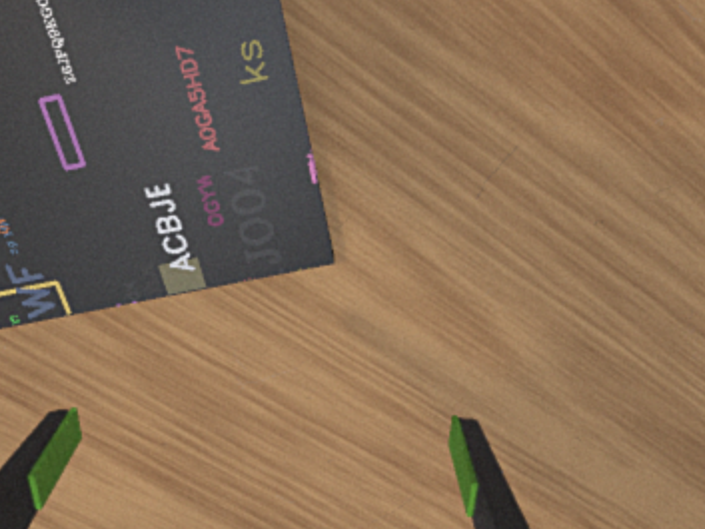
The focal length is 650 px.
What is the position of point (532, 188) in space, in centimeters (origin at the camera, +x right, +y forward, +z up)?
(6.2, 22.9, 2.5)

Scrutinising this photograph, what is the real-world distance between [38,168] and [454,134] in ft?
0.443

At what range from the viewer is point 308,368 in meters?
0.248

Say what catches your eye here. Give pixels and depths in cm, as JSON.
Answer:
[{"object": "book", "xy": [6, 88], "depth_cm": 20.0}]

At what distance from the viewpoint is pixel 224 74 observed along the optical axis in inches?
7.92

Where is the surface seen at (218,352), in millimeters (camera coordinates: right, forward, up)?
(-52, 244, -34)

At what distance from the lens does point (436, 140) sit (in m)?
0.222

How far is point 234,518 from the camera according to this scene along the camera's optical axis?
10.66 inches

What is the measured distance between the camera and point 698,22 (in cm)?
21.3

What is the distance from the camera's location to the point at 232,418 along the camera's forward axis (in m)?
0.254

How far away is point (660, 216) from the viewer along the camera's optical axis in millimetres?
234

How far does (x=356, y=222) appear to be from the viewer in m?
0.230
